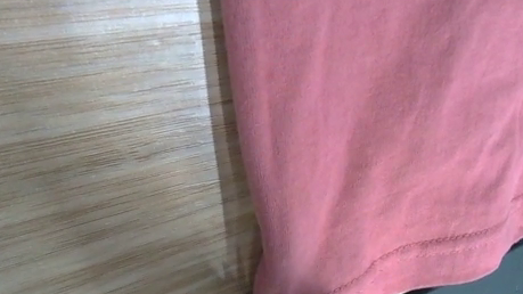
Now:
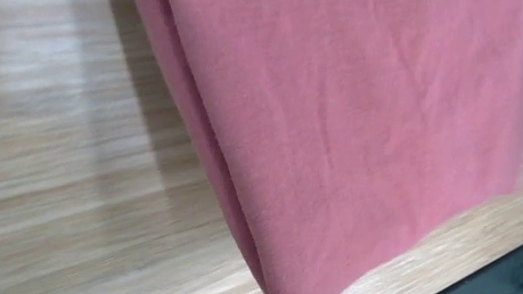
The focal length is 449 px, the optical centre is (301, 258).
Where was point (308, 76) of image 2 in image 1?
out of view
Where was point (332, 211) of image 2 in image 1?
[425, 109]
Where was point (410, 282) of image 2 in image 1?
hidden
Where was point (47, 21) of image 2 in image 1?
out of view
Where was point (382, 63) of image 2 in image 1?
out of view
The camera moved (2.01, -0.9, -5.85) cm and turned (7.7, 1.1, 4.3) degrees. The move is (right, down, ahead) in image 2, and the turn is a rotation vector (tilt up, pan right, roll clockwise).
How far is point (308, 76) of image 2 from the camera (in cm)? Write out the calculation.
Match in image 1: out of view, so can't triangulate
Depth ≈ 18.0 cm
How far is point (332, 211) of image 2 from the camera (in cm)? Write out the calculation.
Match in image 1: (425, 109)
Lens distortion: small
Corrected for the turn = (425, 109) rotated by (-7.7, -1.1, -4.3) degrees = (403, 166)
Shift in x = 403 − 332 = 71 px
Pixels from centre = 403 − 301 = 102 px
Depth = (focal length × move right − pixels from centre × move ahead) / shift = (449 × 2.01 − 102 × (-5.85)) / 71 = (902.49 − (-596.7)) / 71 = 1499.19 / 71 = 21.1 cm
